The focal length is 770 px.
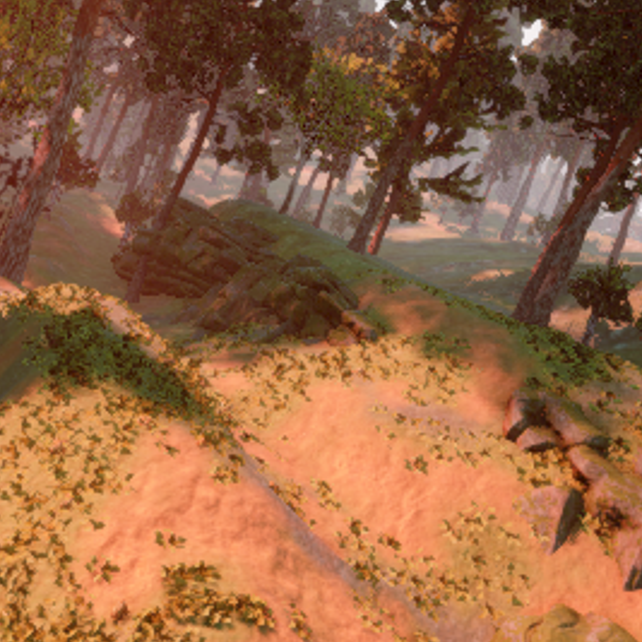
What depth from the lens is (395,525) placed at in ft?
87.3

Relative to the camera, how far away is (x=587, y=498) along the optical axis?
27.5 meters

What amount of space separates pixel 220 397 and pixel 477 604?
1057 centimetres

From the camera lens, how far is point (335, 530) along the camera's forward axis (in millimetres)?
25173

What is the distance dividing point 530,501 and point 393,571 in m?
5.24

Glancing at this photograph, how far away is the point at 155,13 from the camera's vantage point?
173 feet

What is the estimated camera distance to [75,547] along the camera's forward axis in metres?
19.9

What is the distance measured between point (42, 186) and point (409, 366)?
808 inches

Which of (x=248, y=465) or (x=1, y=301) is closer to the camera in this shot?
(x=248, y=465)

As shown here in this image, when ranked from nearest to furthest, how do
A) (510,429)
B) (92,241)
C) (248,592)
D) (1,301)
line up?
(248,592) < (510,429) < (1,301) < (92,241)

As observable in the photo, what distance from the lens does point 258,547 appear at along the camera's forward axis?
21622 millimetres

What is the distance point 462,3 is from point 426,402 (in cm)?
3849

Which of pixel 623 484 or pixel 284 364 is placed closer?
pixel 623 484

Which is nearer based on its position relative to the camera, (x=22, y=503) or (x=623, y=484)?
(x=22, y=503)

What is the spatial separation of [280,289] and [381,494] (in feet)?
40.9

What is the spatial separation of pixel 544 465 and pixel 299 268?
49.6 ft

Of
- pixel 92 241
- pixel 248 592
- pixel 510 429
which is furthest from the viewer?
pixel 92 241

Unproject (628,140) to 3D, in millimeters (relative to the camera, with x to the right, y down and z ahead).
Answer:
(12887, -7978, 34908)

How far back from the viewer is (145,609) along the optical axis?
18.6 m

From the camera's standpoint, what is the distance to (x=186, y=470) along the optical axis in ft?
74.0

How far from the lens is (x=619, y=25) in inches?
1566

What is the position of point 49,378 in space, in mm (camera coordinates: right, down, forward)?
(-8708, 1827, 24332)

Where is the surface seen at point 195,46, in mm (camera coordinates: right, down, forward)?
(-7205, -15927, 42411)
